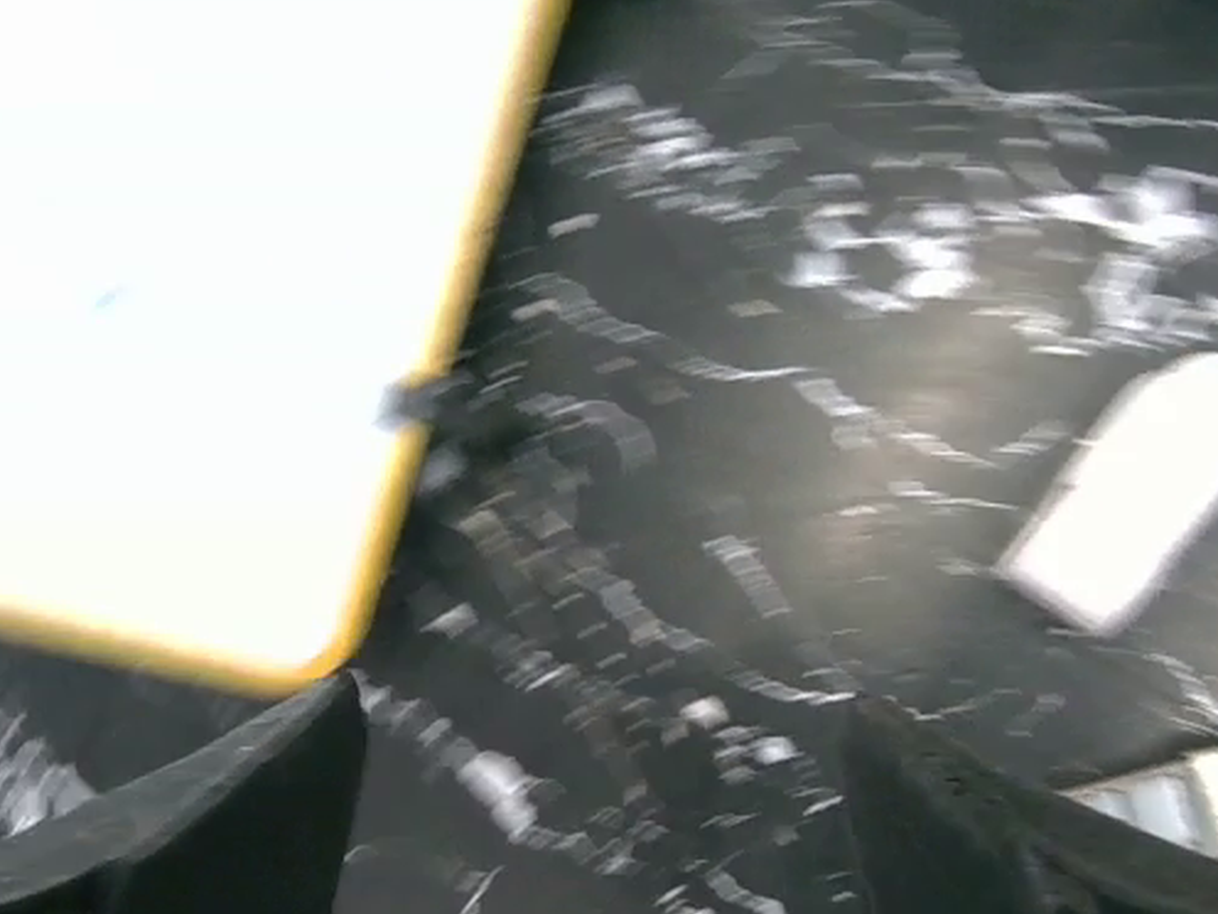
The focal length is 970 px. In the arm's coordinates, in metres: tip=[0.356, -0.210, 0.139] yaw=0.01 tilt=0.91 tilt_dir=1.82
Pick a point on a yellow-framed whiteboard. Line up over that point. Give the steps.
Yellow-framed whiteboard: at (160, 229)
Spot straight below the gripper: (736, 656)
Error right in the image ≈ -0.136 m
Error up in the image ≈ 0.109 m
Image right, in the arm's axes = (cos(yaw), sin(yaw)) = (cos(0.01), sin(0.01)) = (1.000, 0.010)
Image up, in the arm's axes = (-sin(yaw), cos(yaw)) = (-0.010, 1.000)
Move = error right · image right + error up · image up = -0.136 · (1.000, 0.010) + 0.109 · (-0.010, 1.000) = (-0.137, 0.108) m
Target = tip + move = (0.356, -0.210) + (-0.137, 0.108) = (0.219, -0.102) m
Length of the move = √((-0.137)² + 0.108²) = 0.174 m
Lined up to begin with (within 0.02 m)? 0.174 ≥ 0.02, so no
